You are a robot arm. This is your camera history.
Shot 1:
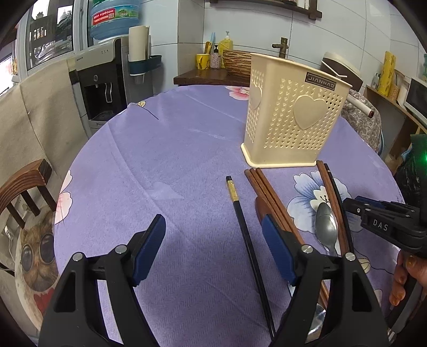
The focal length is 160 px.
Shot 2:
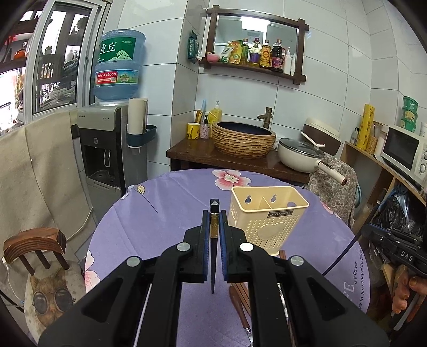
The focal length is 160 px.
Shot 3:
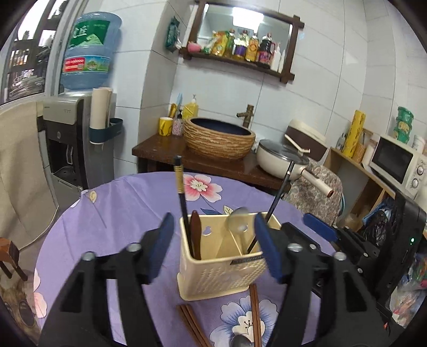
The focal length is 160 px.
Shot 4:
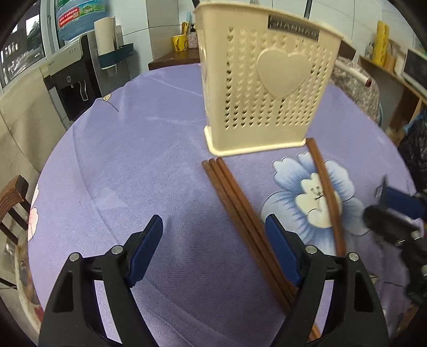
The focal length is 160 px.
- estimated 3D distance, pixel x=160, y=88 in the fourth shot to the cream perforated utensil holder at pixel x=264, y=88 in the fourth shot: 26.9 centimeters.
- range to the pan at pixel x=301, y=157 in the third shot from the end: 72.9 centimeters.
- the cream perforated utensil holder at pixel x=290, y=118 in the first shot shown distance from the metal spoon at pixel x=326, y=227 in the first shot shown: 13.9 centimeters.
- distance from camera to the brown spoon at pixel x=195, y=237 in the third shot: 19.8 centimeters.
